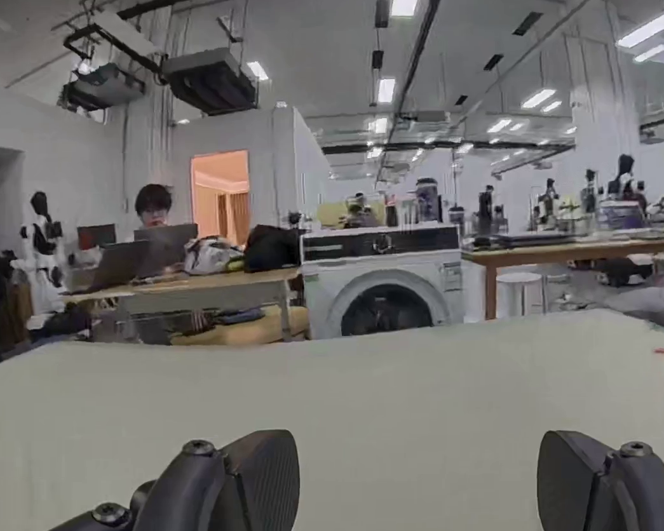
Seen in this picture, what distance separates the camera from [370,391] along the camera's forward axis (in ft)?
2.08

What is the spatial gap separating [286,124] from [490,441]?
21.360 ft

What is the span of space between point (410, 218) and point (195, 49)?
6.75 m

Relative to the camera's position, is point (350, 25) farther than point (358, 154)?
No

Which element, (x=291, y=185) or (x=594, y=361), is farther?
(x=291, y=185)

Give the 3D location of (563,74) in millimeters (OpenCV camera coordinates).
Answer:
(4540, -4080, 5691)

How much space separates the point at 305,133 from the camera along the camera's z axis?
714.4 cm

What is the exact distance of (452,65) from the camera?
771.4 cm

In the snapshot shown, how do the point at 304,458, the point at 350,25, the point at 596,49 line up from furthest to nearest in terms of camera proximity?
the point at 350,25 > the point at 596,49 > the point at 304,458

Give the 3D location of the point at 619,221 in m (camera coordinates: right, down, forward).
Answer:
(1.440, -0.240, 1.421)

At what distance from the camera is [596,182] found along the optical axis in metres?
4.21

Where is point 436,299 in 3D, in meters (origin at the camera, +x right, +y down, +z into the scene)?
(0.386, 0.127, 1.300)

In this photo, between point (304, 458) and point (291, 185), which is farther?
point (291, 185)

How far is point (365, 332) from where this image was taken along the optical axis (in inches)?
53.37

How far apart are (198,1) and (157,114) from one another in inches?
82.49

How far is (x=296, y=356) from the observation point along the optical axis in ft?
2.95

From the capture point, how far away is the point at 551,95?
632.3 centimetres

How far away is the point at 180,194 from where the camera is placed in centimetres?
623.6

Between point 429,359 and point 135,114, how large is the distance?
6.60 metres

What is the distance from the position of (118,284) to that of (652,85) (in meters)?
9.42

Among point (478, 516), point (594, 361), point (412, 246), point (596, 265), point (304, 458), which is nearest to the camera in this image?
point (478, 516)

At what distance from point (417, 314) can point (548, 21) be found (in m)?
7.88

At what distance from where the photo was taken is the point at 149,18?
490.9 cm
